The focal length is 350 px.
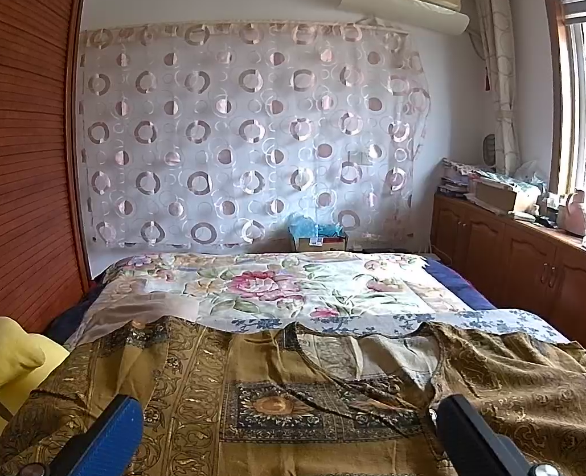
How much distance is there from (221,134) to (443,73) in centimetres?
156.0

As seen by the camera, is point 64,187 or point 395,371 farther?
point 64,187

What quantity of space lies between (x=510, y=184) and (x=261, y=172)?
1460 mm

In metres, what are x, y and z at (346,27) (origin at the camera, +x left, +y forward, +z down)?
(-0.337, 1.955, -1.370)

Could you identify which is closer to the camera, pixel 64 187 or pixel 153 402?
pixel 153 402

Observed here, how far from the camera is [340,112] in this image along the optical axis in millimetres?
2097

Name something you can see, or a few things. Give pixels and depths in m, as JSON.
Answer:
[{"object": "floral bedspread", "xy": [286, 289], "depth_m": 1.229}, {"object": "mustard-brown patterned garment", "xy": [275, 466], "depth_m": 0.217}]

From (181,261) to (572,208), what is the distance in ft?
6.365

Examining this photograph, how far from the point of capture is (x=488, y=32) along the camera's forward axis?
1.795 m

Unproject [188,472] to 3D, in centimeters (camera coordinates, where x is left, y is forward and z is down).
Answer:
(7.5, 20.1, 16.4)

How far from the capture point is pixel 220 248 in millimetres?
2170

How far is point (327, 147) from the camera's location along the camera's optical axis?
2.145m

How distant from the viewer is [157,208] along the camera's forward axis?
205.0cm

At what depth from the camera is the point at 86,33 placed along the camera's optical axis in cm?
170.9

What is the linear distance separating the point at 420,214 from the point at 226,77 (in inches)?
60.80

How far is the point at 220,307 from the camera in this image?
3.515ft

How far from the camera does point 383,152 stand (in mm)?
2192

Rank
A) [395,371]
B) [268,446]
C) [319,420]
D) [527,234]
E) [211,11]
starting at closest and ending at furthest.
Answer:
[268,446] → [319,420] → [395,371] → [527,234] → [211,11]
